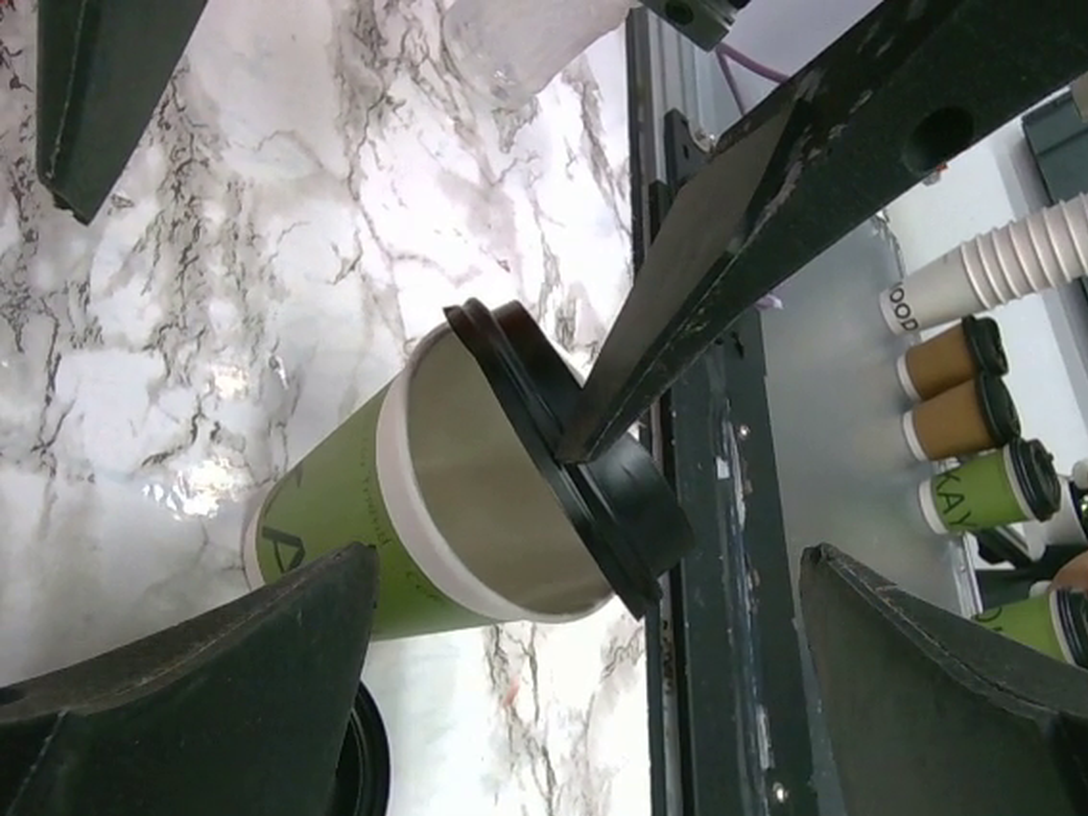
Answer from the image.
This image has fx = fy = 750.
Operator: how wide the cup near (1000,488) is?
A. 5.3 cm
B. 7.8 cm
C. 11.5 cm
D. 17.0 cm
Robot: B
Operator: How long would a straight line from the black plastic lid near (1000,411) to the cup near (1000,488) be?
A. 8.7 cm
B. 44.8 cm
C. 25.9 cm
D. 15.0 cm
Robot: A
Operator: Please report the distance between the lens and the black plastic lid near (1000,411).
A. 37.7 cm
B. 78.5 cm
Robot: B
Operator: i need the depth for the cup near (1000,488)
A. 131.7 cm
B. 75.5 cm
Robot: B
